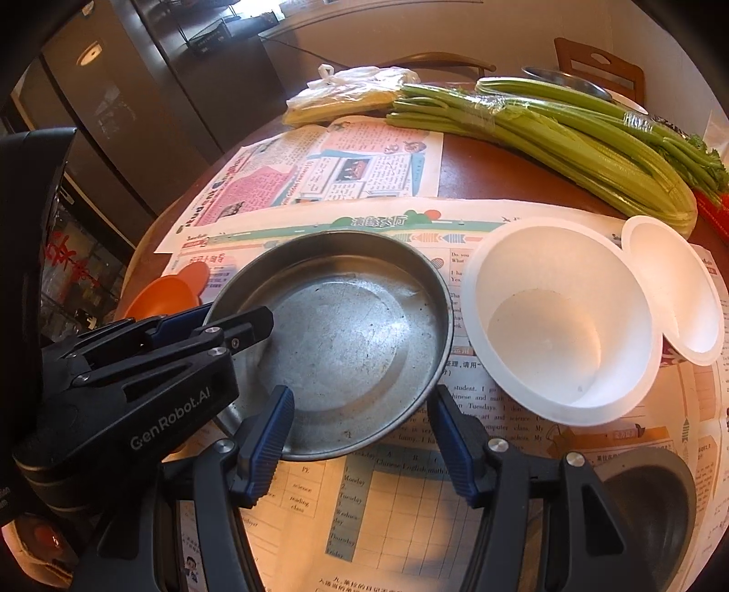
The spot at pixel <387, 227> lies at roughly 21.8 cm from the camera.
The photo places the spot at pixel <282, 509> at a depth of 13.5 cm.
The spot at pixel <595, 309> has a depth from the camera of 13.1 cm.
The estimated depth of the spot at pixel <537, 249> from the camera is 12.9 cm.
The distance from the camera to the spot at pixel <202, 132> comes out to 60.7 cm.
